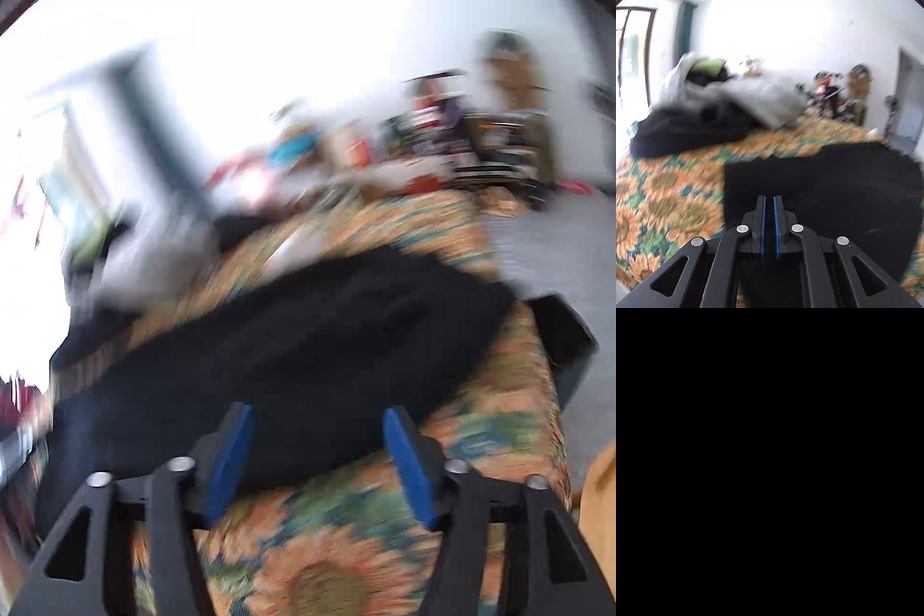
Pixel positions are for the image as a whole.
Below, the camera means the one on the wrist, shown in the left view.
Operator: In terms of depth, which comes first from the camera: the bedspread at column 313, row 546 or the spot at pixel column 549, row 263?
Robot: The bedspread at column 313, row 546.
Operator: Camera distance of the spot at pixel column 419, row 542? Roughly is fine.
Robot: 91 mm.
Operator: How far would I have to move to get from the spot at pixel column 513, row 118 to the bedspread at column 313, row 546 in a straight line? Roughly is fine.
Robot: 2485 mm.
